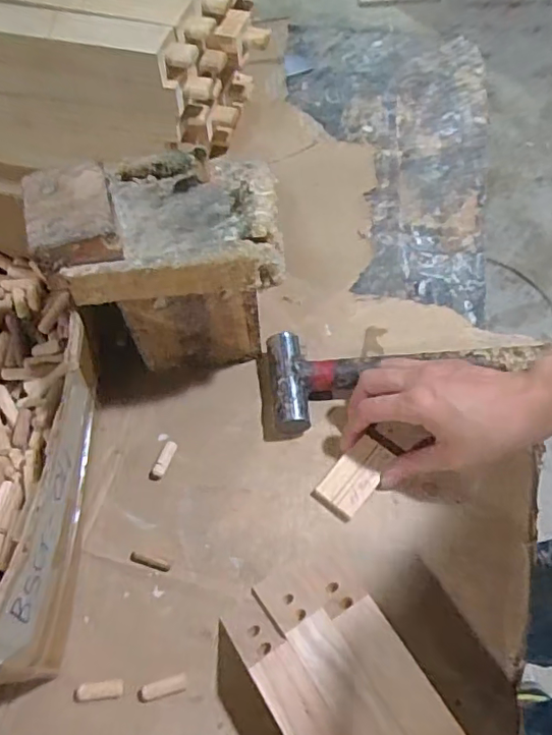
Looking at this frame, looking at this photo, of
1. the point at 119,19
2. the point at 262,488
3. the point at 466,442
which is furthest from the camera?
the point at 119,19

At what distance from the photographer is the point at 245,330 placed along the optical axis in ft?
1.594

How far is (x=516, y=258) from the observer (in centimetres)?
164.5

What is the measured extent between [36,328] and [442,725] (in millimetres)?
415

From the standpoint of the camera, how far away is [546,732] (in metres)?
0.890

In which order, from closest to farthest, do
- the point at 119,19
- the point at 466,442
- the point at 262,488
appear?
the point at 466,442, the point at 262,488, the point at 119,19

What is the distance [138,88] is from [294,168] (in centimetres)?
19.0

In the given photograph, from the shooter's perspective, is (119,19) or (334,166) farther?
(334,166)

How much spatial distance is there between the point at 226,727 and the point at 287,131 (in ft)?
1.957

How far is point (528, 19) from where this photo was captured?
7.525ft

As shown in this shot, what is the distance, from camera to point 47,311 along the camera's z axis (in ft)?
1.629

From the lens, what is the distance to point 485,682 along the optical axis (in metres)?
0.398

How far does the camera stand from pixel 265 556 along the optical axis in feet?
1.461

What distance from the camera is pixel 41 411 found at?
1.423ft

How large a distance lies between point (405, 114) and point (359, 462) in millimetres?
450

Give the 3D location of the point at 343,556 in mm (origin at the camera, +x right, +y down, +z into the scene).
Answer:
(52, 145, 449)

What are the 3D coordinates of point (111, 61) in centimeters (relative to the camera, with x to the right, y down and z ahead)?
(-14.7, -27.3, 52.1)

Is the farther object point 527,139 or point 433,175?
point 527,139

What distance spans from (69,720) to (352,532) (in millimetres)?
236

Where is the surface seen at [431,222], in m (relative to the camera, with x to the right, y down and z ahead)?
(0.162, -0.151, 0.609)

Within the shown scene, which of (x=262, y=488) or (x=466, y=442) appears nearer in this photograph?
(x=466, y=442)

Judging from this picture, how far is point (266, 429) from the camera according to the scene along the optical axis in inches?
19.44

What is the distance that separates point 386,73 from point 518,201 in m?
1.195
